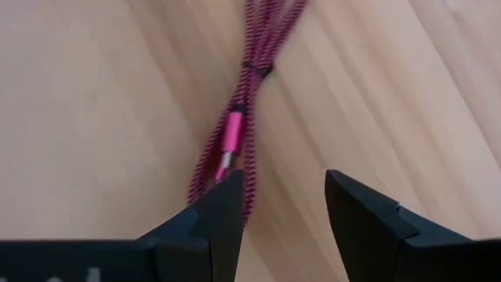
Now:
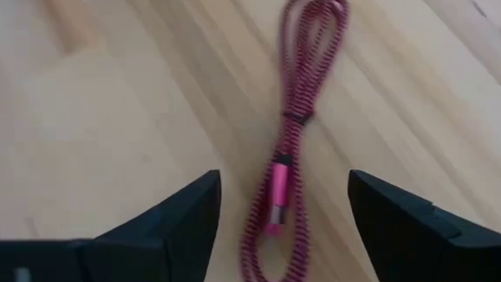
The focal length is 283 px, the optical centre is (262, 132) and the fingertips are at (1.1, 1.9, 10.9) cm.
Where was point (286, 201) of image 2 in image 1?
[237, 149]
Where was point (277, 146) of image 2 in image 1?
[234, 95]
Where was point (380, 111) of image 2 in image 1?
[337, 72]
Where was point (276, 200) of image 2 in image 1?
[227, 145]
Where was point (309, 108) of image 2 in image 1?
[269, 62]
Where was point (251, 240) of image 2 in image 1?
[201, 178]
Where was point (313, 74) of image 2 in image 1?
[277, 27]
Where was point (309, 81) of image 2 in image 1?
[272, 35]
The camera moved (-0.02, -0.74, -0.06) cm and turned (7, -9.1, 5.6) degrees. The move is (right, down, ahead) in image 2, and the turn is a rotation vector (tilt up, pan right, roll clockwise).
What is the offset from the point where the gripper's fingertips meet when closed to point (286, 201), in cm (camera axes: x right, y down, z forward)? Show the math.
Same point in image 1: (237, 149)
Lens distortion: small
With the camera's turn undone = (237, 149) rotated by (-7, 9.1, -5.6) degrees = (286, 184)
Disparity in y = 184 - 201 = -17 px
Pixels from centre = 184 - 132 = 52 px
Depth = (focal length * move down - pixels from centre * move ahead) / disparity = (283 * (-0.74) - 52 * (-0.06)) / (-17) = (-209.42 - (-3.12)) / (-17) = -206.3 / (-17) = 12.1 cm
Right of the camera = (x - centre x) * depth / focal length = (286 - 262) * 12.1 / 283 = 1.0 cm
Down from the camera = (y - centre y) * depth / focal length = (201 - 132) * 12.1 / 283 = 3.0 cm
Offset = (right, down, depth) - fingertips = (1.0, 3.0, 12.1) - (1.1, 1.9, 10.9) = (-0.1, 1.1, 1.2) cm
Is that point where the fingertips would close? maybe
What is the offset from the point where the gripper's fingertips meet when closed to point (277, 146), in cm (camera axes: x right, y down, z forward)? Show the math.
Same point in image 1: (234, 95)
Lens distortion: small
With the camera's turn undone = (234, 95) rotated by (-7, 9.1, -5.6) degrees = (277, 131)
Disparity in y = 131 - 146 = -15 px
Pixels from centre = 131 - 132 = -1 px
Depth = (focal length * move down - pixels from centre * move ahead) / disparity = (283 * (-0.74) - (-1) * (-0.06)) / (-15) = (-209.42 - 0.06) / (-15) = -209.48 / (-15) = 14.0 cm
Right of the camera = (x - centre x) * depth / focal length = (277 - 262) * 14.0 / 283 = 0.7 cm
Down from the camera = (y - centre y) * depth / focal length = (146 - 132) * 14.0 / 283 = 0.7 cm
Offset = (right, down, depth) - fingertips = (0.7, 0.7, 14.0) - (1.1, 1.9, 10.9) = (-0.4, -1.2, 3.1) cm
Is that point where the fingertips would close? no
